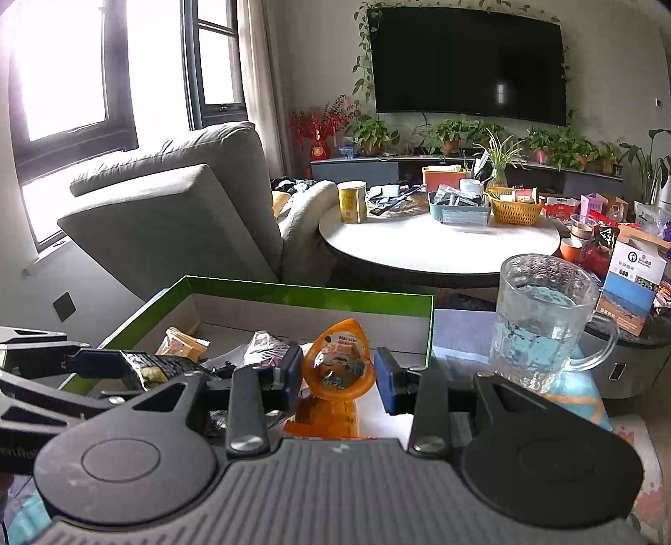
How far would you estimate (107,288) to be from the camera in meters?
1.046

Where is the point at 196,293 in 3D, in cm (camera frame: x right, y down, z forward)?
(-16.9, 1.7, 34.1)

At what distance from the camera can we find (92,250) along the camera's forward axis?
67.4cm

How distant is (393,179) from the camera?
7.397ft

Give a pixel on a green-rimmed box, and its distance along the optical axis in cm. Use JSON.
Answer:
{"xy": [310, 293], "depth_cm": 29.1}

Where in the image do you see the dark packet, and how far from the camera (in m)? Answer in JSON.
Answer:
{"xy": [146, 369], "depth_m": 0.139}

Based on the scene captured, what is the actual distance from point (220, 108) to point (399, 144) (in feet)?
4.506

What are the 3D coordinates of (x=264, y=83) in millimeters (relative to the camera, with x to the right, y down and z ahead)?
(-551, -1452, 1944)

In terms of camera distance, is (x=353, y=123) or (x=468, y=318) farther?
(x=353, y=123)

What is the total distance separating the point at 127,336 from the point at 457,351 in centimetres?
32.7

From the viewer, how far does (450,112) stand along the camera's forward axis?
205.5cm

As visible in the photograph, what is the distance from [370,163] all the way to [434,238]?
65.28 inches

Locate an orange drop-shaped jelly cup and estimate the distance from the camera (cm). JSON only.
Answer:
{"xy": [339, 364], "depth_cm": 13.3}

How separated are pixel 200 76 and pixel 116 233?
1541mm

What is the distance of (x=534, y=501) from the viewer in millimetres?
34

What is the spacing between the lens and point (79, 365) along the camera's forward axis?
0.129 metres

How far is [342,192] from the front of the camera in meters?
0.902

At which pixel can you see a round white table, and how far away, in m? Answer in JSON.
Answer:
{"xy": [440, 247], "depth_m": 0.722}

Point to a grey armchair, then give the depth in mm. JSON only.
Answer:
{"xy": [176, 221], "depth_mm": 526}

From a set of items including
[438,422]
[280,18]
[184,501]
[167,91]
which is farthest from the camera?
[280,18]

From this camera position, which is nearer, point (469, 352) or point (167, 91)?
point (469, 352)

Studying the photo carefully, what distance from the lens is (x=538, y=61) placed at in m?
1.602
